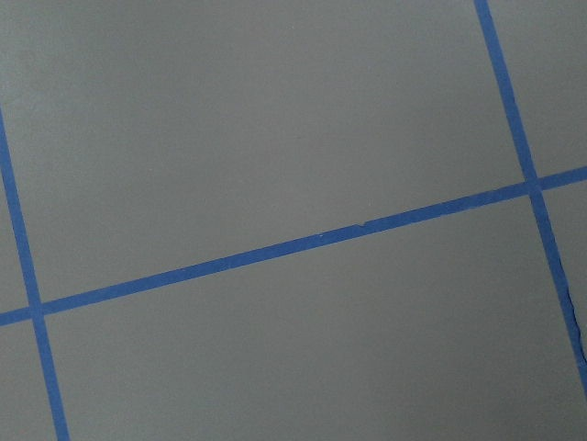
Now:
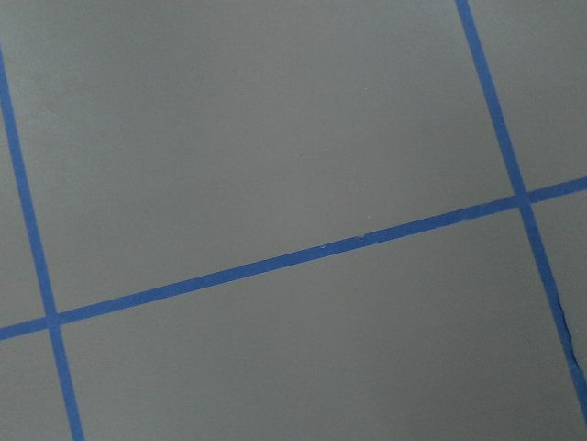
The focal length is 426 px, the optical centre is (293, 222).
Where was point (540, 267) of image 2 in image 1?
[550, 259]
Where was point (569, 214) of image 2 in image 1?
[581, 203]
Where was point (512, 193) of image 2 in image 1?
[522, 179]
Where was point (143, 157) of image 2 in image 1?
[132, 139]
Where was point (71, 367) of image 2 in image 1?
[56, 359]
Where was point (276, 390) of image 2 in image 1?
[270, 386]
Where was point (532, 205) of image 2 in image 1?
[543, 192]
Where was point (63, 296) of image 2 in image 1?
[48, 285]
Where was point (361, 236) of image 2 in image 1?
[362, 224]
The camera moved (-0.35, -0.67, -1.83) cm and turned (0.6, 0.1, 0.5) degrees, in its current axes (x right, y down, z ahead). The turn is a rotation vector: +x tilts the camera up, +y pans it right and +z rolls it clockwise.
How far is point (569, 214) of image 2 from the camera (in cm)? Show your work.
In image 1: (581, 203)
Lens distortion: small
With the camera's turn undone = (581, 203) rotated by (-0.6, -0.1, -0.5) degrees = (580, 205)
Parallax in x = 580 - 569 = 11 px
Pixels from centre = 580 - 293 = 287 px
Depth = (focal length · move right - pixels from centre · move ahead) / parallax = (426 · (-0.35) - 287 · (-1.83)) / 11 = (-149.1 - (-525.21)) / 11 = 376.11 / 11 = 34.2 cm
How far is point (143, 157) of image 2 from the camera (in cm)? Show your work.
In image 1: (132, 139)
Lens distortion: small
With the camera's turn undone = (132, 139) rotated by (-0.6, -0.1, -0.5) degrees = (131, 145)
Parallax in x = 131 - 143 = -12 px
Pixels from centre = 131 - 293 = -162 px
Depth = (focal length · move right - pixels from centre · move ahead) / parallax = (426 · (-0.35) - (-162) · (-1.83)) / (-12) = (-149.1 - 296.46) / (-12) = -445.56 / (-12) = 37.1 cm
